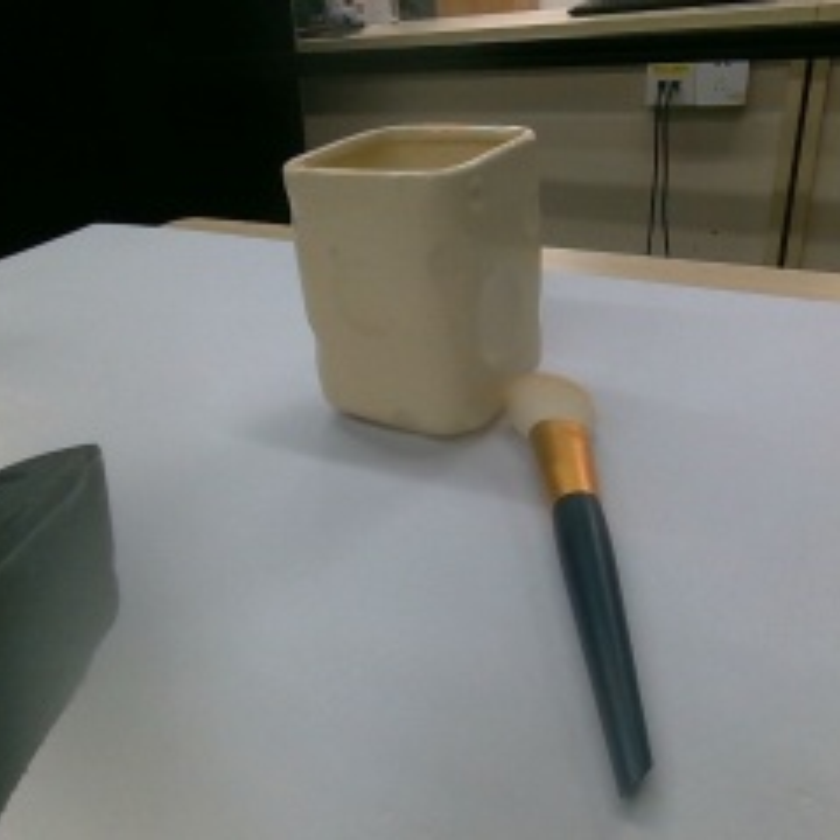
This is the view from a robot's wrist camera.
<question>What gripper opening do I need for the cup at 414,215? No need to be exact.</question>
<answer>10 centimeters</answer>
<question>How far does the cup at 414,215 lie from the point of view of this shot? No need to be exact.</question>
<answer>26 centimeters</answer>
